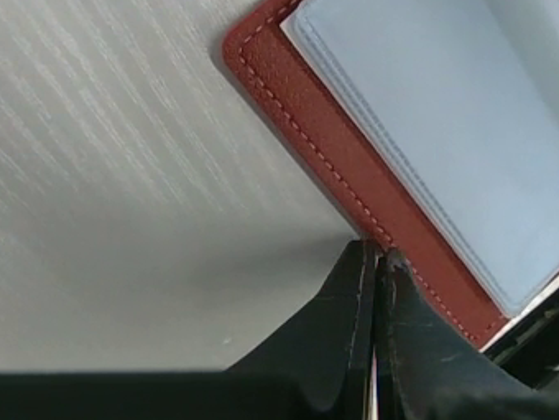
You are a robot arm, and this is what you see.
### Could you estimate how far the surface at x=495, y=402 is from the camera? Report lengths in centimetres. Answer in JSON.
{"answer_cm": 3.2}

### Less than 7 cm from the camera: is that where the surface at x=249, y=264 is? Answer in JSON.
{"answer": false}

### For this image, determine the depth of the surface at x=268, y=73. Report lengths in centimetres. Answer in JSON.
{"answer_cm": 13.2}

### Compared with the surface at x=254, y=14, is the surface at x=492, y=162 closer to the camera? Answer in JSON.
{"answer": false}

### Please tell me the depth of the surface at x=184, y=149 as seen from the camera. Report lengths in centimetres. Answer in JSON.
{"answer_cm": 13.2}

